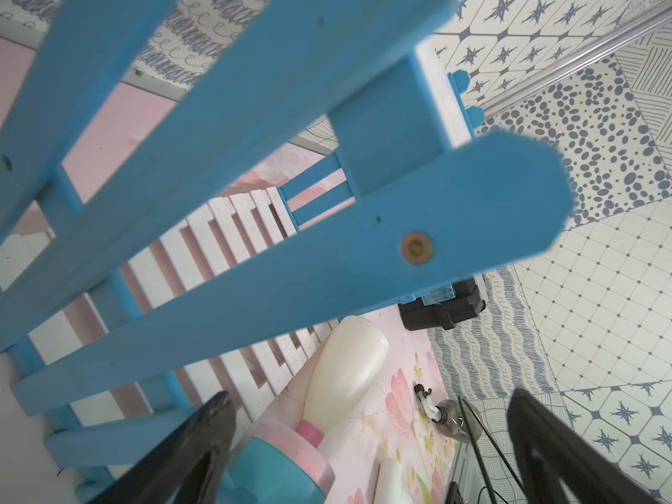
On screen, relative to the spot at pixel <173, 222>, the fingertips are lower.
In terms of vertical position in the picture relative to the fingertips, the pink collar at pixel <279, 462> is further down.
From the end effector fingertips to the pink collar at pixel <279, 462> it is 18 centimeters.
